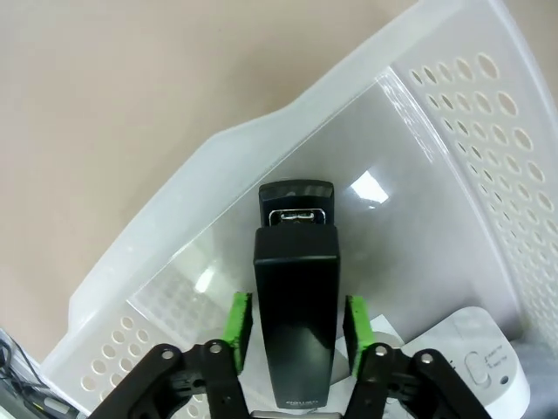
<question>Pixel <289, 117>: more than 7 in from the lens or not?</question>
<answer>no</answer>
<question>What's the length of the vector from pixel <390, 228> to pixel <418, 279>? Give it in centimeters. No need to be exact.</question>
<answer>4 cm</answer>
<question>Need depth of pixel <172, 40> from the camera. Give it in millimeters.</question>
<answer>123 mm</answer>
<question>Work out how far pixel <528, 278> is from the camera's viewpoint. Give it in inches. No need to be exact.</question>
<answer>5 in</answer>
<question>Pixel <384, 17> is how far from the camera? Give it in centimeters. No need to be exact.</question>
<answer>12 cm</answer>
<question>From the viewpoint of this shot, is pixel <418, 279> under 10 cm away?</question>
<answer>no</answer>
